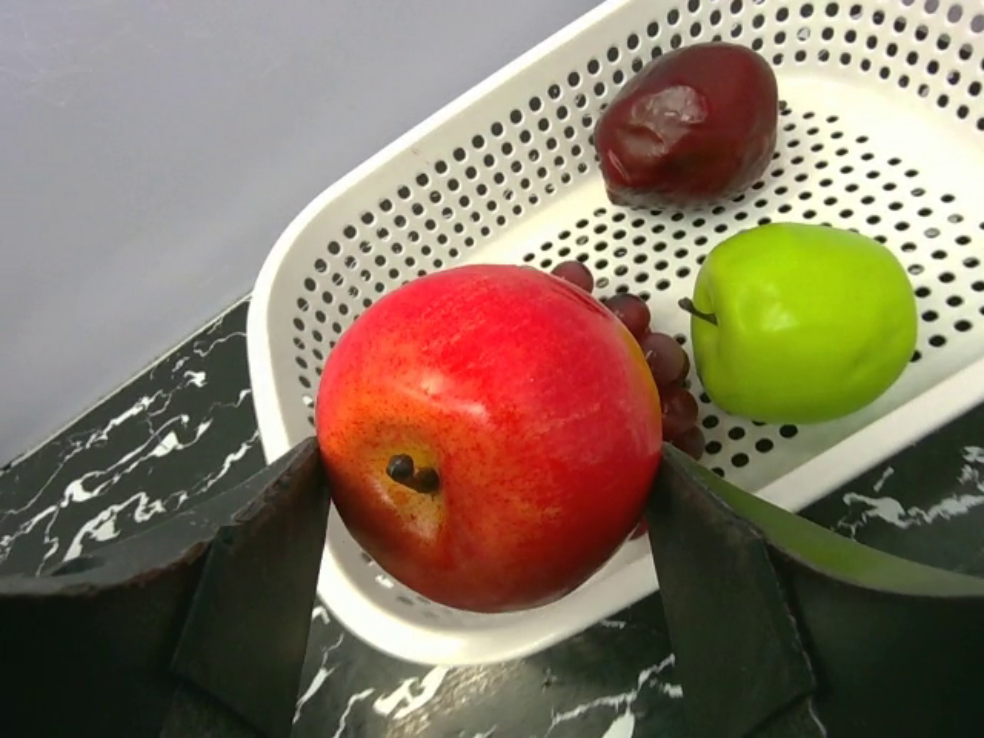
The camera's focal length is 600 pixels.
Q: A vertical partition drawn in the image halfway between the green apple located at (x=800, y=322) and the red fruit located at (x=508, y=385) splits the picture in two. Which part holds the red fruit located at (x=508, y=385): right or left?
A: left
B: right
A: A: left
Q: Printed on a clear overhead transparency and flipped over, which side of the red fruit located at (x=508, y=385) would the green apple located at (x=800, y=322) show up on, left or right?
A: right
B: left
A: B: left
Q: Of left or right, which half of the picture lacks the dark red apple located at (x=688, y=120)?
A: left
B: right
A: A: left
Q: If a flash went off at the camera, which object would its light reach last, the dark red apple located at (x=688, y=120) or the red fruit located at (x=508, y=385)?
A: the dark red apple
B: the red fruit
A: A: the dark red apple
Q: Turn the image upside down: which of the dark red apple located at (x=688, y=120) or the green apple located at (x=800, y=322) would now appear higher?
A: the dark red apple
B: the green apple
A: B: the green apple
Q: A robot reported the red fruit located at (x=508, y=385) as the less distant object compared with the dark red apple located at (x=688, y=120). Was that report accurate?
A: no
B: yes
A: B: yes
